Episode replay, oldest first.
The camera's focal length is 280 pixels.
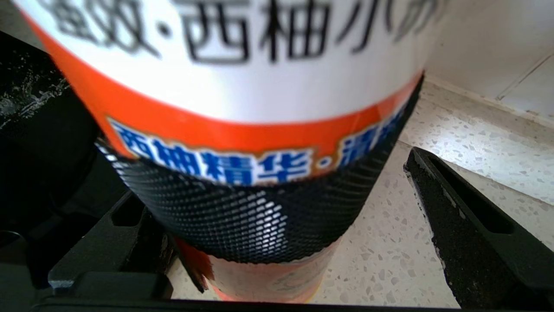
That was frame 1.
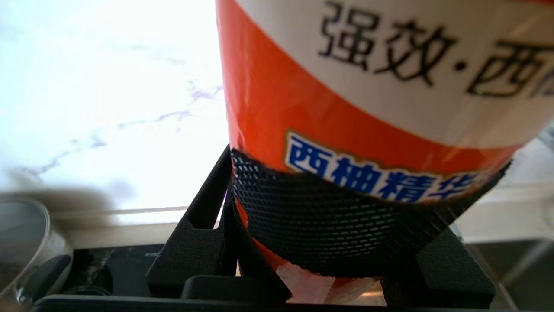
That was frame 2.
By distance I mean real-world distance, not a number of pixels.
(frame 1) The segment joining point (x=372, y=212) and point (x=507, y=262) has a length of 9 cm.
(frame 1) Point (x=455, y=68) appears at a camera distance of 16 cm.
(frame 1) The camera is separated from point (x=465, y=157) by 17 cm.
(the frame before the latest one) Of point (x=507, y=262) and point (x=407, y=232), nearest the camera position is point (x=507, y=262).
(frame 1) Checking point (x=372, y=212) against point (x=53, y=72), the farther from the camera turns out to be point (x=53, y=72).
